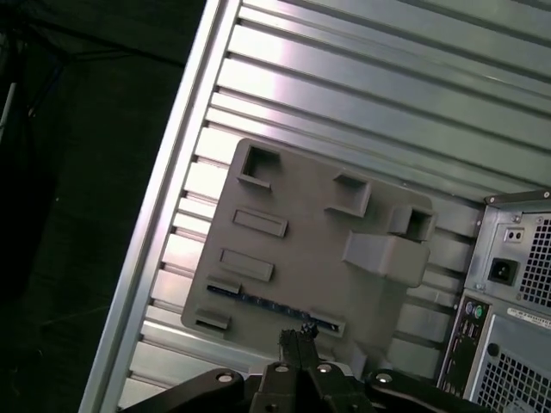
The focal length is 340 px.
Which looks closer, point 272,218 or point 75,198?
point 272,218

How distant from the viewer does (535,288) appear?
28.4 cm

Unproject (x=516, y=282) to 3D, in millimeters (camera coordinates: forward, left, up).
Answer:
(309, -221, -67)

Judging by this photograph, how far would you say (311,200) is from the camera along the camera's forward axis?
359 millimetres

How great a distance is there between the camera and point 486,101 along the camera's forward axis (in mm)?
374

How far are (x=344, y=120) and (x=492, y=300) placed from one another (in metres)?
0.23

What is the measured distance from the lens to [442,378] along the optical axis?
1.131 feet

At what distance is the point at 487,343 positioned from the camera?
30.0 centimetres

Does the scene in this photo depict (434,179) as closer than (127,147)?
Yes

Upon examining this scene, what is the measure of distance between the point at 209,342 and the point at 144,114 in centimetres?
104.1

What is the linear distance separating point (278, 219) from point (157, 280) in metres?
0.14

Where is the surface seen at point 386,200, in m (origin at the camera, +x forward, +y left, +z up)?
(0.362, -0.119, 0.011)

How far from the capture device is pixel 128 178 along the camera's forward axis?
118.5cm

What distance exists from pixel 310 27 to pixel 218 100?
0.427 feet

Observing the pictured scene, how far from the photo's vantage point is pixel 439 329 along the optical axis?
1.196 ft

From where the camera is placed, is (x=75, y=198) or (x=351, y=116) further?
(x=75, y=198)

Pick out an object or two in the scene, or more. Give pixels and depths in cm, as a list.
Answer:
- holder (302, 249): 35.7 cm

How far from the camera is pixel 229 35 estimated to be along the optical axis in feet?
1.22
